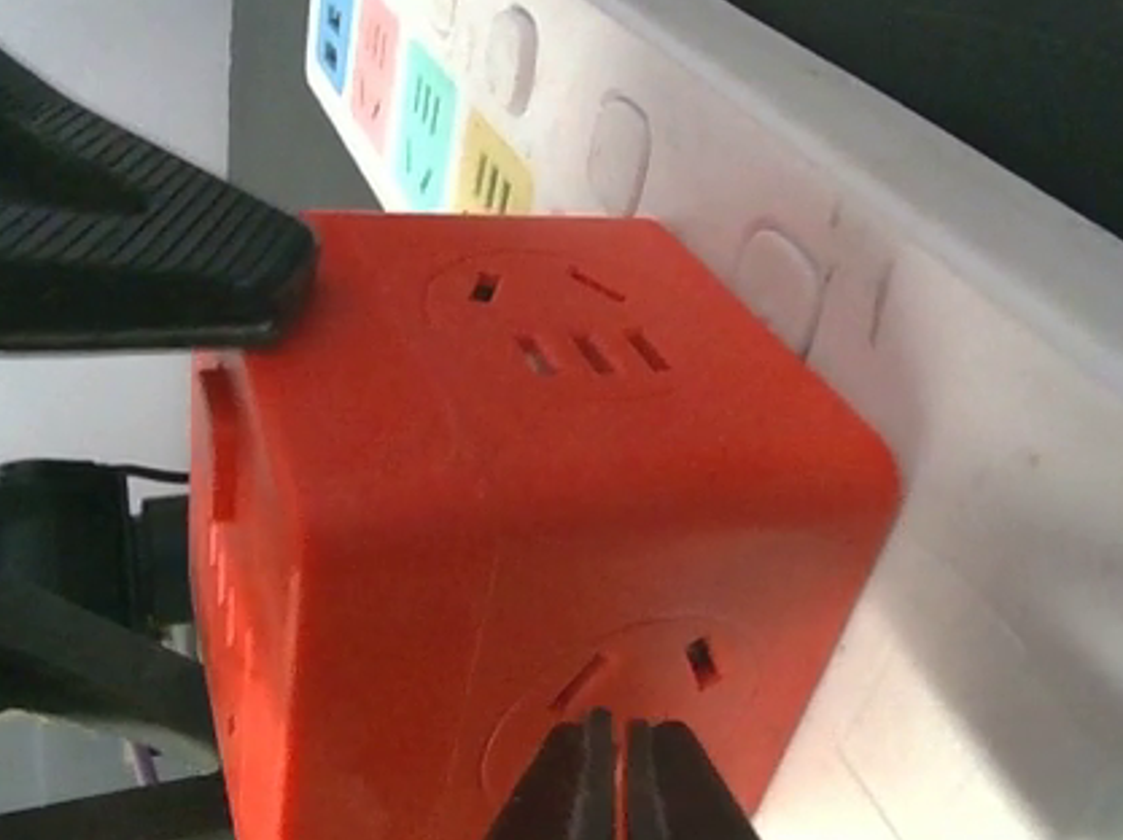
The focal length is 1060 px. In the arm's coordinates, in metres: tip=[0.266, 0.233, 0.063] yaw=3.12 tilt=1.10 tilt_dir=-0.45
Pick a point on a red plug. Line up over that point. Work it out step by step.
Red plug: pixel (531, 485)
Going straight down, the gripper lands at: (853, 718)
Gap right in the image: about 0.004 m
Gap up in the image: about 0.028 m
Image right, in the arm's axes = (cos(yaw), sin(yaw)) = (cos(3.12), sin(3.12)) = (-1.000, 0.022)
Image up, in the arm's axes = (-sin(yaw), cos(yaw)) = (-0.022, -1.000)
Move = gap right * image right + gap up * image up = 0.004 * (-1.000, 0.022) + 0.028 * (-0.022, -1.000) = (-0.005, -0.028) m
Target = tip + move = (0.266, 0.233) + (-0.005, -0.028) = (0.261, 0.205) m
Distance to move = sqrt((-0.005)^2 + (-0.028)^2) = 0.028 m
Lined up to begin with (within 0.02 m)? 0.028 >= 0.02, so no
